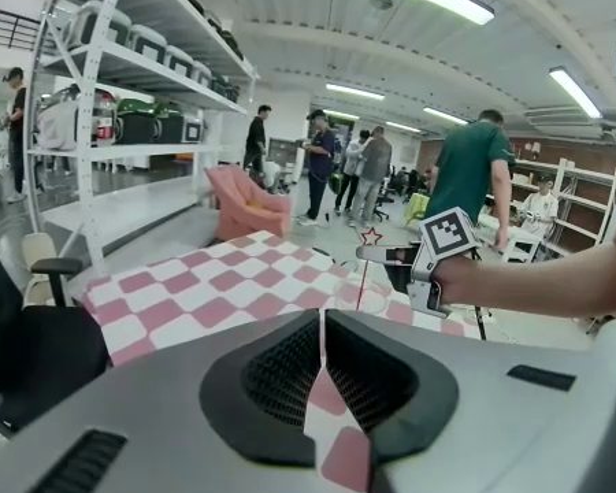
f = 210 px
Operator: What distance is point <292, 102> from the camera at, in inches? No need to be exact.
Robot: 190 in.
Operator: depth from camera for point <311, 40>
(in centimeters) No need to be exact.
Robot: 208 cm.
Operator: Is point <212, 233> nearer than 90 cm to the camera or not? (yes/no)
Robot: No.
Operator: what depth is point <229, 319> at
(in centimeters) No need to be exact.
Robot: 42 cm.
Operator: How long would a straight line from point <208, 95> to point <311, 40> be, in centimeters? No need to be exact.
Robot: 216 cm.
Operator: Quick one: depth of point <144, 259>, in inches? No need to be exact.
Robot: 57 in.
